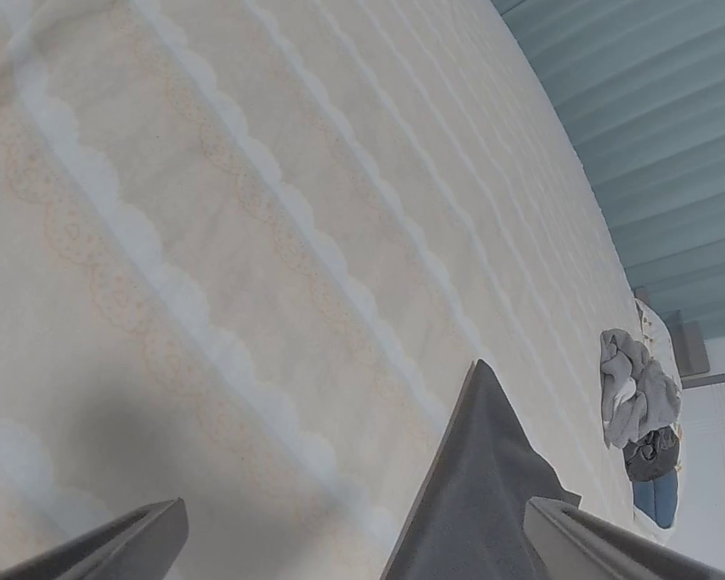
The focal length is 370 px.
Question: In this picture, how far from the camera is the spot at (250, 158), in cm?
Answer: About 17.3 cm.

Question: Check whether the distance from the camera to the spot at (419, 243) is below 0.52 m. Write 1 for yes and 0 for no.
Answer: 1

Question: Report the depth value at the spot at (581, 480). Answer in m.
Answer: 0.386 m.

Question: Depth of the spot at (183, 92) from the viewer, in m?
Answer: Somewhere near 0.156 m.

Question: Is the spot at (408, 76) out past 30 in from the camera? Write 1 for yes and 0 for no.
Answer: 0

